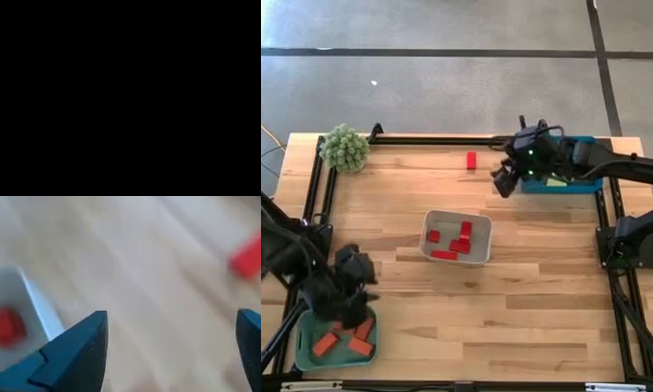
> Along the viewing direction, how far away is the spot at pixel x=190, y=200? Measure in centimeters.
about 38.2 centimeters
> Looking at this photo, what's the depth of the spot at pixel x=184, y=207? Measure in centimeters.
about 38.0 centimeters
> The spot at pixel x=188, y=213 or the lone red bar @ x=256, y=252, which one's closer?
the lone red bar @ x=256, y=252
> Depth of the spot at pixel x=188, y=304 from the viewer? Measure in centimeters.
about 33.5 centimeters
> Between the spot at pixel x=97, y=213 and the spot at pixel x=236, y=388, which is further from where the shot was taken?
the spot at pixel x=97, y=213
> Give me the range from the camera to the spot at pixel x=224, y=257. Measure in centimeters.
about 34.5 centimeters
